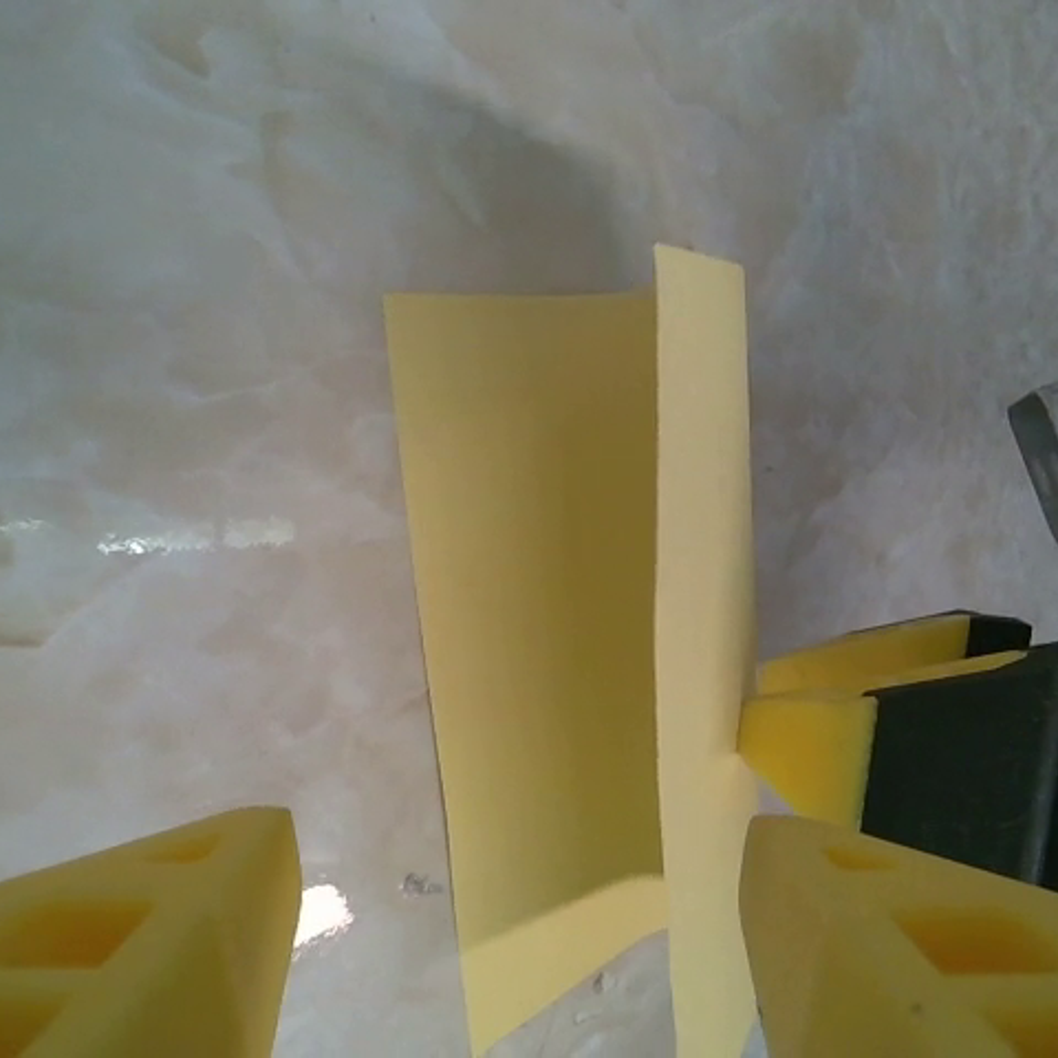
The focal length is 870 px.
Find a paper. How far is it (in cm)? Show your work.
Position in the image: (580, 629)
Opposite edges: (564, 299), (595, 968)
Size in the image = √((595 − 564)² + (968 − 299)²) = 670 px
Actual size ≈ 19.0 cm
Depth = focal length × actual size ÷ size in the image = 870 × 19.0 ÷ 670 = 24.7 cm
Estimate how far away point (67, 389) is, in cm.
15.1
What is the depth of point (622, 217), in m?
0.246
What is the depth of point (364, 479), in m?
0.192
